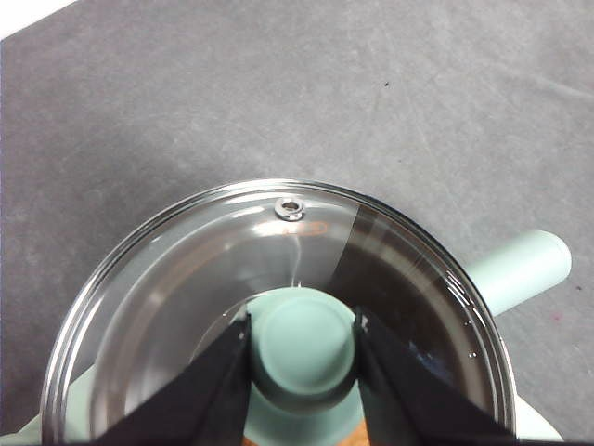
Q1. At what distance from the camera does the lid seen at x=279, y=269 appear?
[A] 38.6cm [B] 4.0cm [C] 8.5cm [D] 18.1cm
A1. D

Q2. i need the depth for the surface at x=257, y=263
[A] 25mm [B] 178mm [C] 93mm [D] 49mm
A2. B

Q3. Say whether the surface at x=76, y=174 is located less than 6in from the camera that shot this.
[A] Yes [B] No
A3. B

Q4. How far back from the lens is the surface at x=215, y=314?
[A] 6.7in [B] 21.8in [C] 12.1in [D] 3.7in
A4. A

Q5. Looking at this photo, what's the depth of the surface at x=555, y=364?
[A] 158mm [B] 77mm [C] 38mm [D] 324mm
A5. D

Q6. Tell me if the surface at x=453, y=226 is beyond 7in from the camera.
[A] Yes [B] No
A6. A

